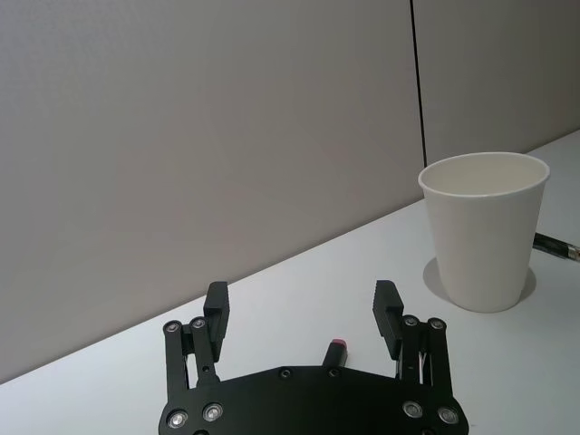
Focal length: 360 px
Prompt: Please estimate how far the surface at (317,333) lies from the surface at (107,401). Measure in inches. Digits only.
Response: 7.5

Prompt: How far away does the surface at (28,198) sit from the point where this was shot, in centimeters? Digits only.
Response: 31.9

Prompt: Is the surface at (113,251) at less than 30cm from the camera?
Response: No.

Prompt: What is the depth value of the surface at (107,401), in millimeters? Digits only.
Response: 304

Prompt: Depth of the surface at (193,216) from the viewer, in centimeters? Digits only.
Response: 38.6

